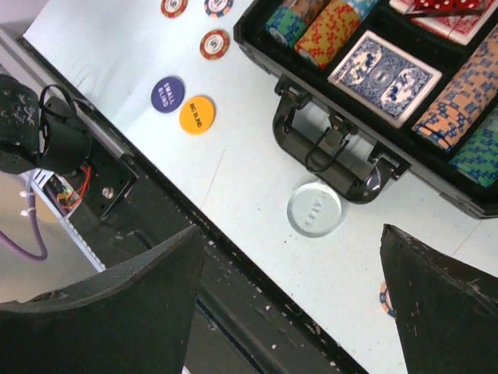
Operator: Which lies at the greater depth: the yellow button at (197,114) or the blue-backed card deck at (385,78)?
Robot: the yellow button
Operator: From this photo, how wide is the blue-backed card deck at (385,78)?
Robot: around 0.089 m
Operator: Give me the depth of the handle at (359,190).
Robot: around 0.330 m
